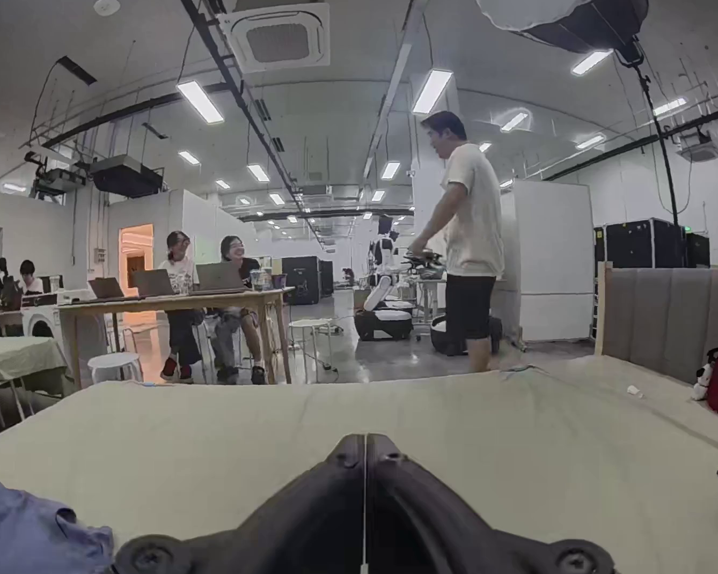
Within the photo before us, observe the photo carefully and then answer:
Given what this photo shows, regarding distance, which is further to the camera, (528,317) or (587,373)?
(528,317)

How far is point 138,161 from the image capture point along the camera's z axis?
16.537 feet

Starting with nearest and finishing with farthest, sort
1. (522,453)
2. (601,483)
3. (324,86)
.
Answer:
(601,483)
(522,453)
(324,86)

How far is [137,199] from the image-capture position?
5.776 m

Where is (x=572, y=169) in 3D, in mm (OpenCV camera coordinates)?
(5493, -3137, 6315)

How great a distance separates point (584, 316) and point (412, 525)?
3.662m

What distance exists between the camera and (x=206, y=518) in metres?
0.317

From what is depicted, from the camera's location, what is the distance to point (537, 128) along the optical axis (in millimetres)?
6119

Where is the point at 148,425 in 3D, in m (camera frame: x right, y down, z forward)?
(-0.515, 0.328, 0.578)

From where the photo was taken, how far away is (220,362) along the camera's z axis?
7.954 ft

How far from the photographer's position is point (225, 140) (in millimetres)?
6270

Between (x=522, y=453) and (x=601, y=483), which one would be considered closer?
(x=601, y=483)

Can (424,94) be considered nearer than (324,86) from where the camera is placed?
Yes

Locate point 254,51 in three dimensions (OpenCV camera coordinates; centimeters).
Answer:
(-108.0, -247.2, 247.1)

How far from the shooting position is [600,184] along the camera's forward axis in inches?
216.96

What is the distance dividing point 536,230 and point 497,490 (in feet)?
9.965

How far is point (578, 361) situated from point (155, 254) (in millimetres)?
7371

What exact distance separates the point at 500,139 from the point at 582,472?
7806mm

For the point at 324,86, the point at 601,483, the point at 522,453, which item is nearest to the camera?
the point at 601,483

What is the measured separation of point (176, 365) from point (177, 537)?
2.296 meters

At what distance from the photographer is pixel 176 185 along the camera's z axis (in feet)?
21.420

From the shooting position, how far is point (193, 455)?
0.482 metres

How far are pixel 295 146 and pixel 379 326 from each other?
5.950 meters
